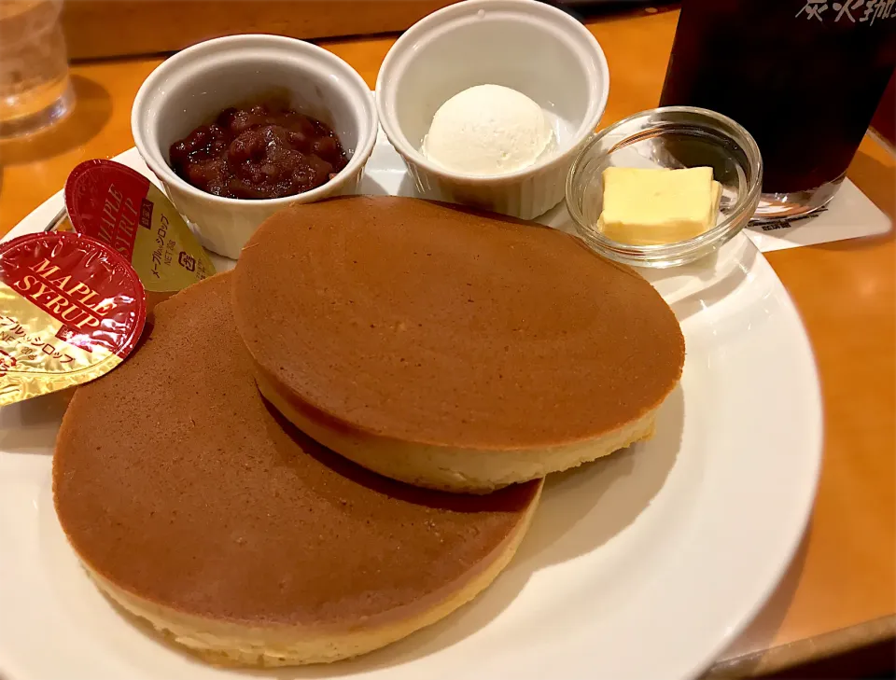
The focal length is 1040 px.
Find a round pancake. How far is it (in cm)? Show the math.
Pixel: (255, 509)
Opposite edges: (64, 420), (456, 606)
Apparent size = √((456 − 64)² + (606 − 420)²) = 434 px
Physical size ≈ 11.1 cm
Depth = focal length × physical size / apparent size = 1040 × 11.1 / 434 = 26.6 cm
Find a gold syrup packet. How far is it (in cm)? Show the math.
Pixel: (136, 225)
Opposite edges: (75, 169), (196, 281)
Apparent size = √((196 − 75)² + (281 − 169)²) = 165 px
Physical size ≈ 5.1 cm
Depth = focal length × physical size / apparent size = 1040 × 5.1 / 165 = 32.1 cm
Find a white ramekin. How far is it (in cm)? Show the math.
Pixel: (237, 85)
Opposite edges: (140, 150), (368, 89)
Apparent size = √((368 − 140)² + (150 − 89)²) = 236 px
Physical size ≈ 7.8 cm
Depth = focal length × physical size / apparent size = 1040 × 7.8 / 236 = 34.4 cm
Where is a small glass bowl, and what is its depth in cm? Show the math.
Pixel: (673, 153)
Opposite edges: (567, 200), (761, 157)
Apparent size = √((761 − 567)² + (200 − 157)²) = 199 px
Physical size ≈ 6.7 cm
Depth = focal length × physical size / apparent size = 1040 × 6.7 / 199 = 35.0 cm
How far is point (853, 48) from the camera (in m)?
0.32
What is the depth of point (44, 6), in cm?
38.3
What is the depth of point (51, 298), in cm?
29.7
